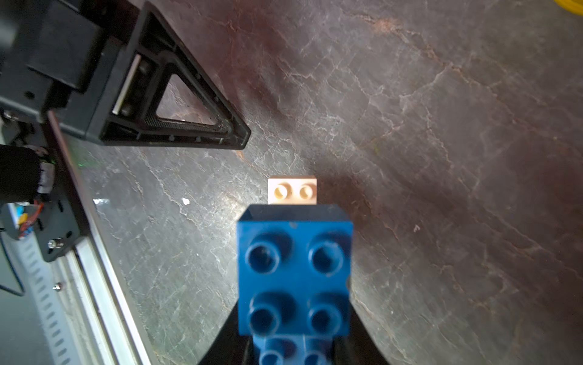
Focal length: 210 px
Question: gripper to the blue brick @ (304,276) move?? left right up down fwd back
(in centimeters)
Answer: It needs 0.4cm to the right, 3.9cm up and 2.2cm back.

